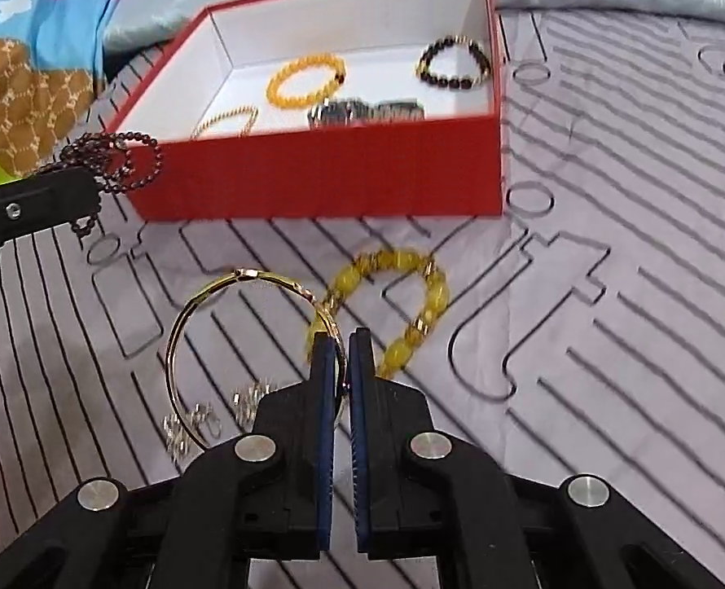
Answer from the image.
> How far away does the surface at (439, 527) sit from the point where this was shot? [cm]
7.1 centimetres
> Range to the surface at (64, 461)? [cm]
22.8 centimetres
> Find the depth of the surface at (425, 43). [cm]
35.6 centimetres
